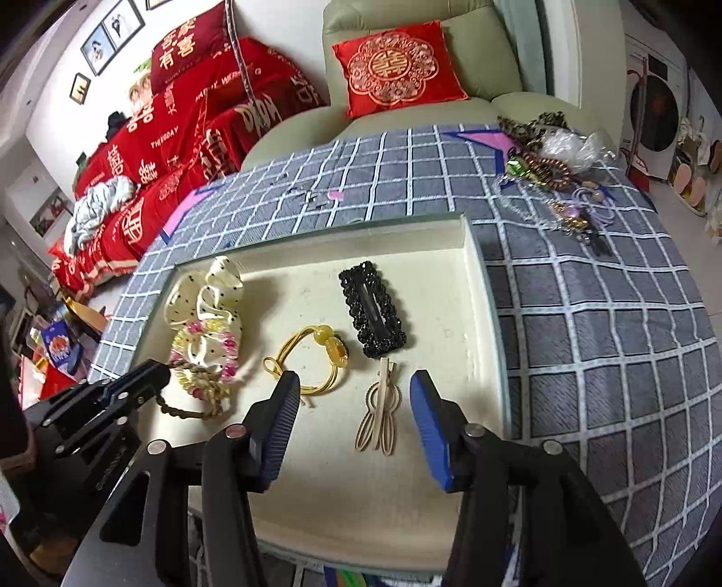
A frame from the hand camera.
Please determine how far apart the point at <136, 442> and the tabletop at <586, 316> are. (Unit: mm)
292 millimetres
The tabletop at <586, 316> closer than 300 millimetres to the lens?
yep
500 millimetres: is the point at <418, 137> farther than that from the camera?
nope
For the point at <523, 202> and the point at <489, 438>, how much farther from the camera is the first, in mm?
140 millimetres
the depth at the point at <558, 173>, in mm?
205 millimetres
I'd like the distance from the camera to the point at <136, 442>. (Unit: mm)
107 millimetres
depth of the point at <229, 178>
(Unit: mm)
455 millimetres
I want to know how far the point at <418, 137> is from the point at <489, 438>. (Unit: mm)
387 millimetres
